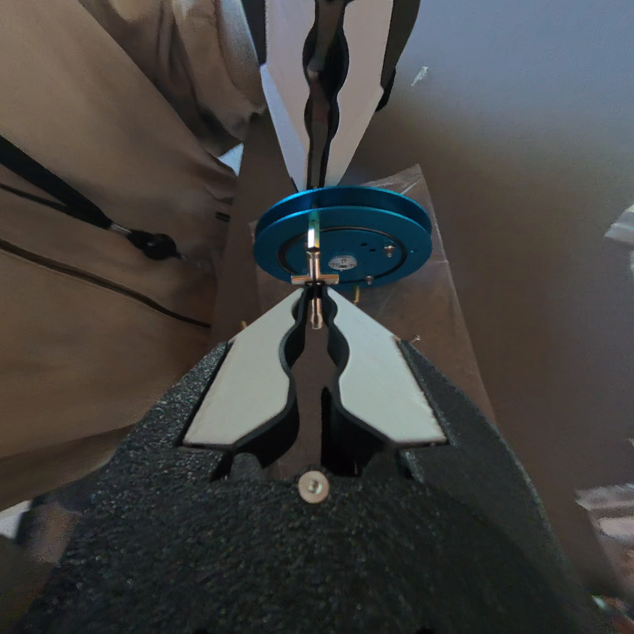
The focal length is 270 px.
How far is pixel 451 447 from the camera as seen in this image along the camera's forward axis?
0.06 metres

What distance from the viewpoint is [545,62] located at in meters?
0.24

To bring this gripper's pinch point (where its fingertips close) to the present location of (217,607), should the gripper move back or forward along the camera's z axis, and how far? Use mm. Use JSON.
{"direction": "back", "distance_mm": 114}

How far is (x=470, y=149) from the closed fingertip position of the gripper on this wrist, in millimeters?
216

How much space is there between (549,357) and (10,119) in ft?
1.39

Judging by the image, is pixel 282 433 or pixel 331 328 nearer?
pixel 282 433

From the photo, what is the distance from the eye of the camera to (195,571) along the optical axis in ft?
0.14

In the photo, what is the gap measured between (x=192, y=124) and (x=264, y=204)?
161mm

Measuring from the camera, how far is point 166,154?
0.29 m

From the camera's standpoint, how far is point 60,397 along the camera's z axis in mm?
209

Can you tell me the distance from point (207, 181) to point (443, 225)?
0.941 feet

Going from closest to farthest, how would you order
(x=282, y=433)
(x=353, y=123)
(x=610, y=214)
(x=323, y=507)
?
(x=323, y=507) → (x=282, y=433) → (x=353, y=123) → (x=610, y=214)

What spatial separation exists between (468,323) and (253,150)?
0.947ft

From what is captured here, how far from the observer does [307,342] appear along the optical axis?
0.24 metres

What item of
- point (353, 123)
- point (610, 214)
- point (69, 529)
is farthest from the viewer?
point (69, 529)

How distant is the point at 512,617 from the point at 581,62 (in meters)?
0.39

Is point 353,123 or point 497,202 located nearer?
point 353,123

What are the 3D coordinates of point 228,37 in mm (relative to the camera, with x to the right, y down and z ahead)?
(-85, -269, 256)

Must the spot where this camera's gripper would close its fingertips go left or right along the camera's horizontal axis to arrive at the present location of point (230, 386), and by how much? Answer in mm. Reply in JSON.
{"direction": "left", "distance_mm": 24}

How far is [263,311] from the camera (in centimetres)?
26.1

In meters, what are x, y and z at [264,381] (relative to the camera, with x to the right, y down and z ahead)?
(-0.015, 0.019, 0.079)

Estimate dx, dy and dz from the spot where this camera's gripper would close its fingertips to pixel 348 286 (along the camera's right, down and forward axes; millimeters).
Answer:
(28, -11, 75)

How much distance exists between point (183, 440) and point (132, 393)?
244 millimetres

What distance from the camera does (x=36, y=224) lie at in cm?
20.3

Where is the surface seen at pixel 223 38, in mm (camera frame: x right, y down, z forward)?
(-91, -272, 260)

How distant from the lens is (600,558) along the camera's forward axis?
0.556 ft

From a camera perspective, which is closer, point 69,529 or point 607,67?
point 607,67
